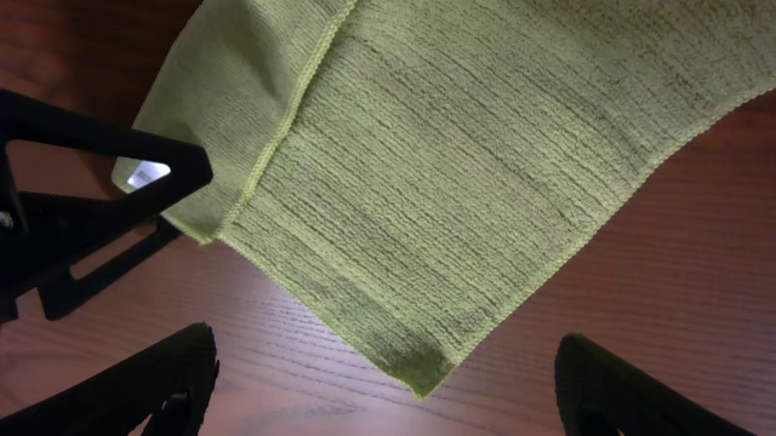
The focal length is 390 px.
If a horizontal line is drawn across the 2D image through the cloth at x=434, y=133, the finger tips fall below it.
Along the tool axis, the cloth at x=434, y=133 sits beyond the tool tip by 12.5 centimeters.
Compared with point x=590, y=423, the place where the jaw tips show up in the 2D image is higher.
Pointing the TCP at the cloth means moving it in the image up.
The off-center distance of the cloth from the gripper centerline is 2.4 centimeters right.
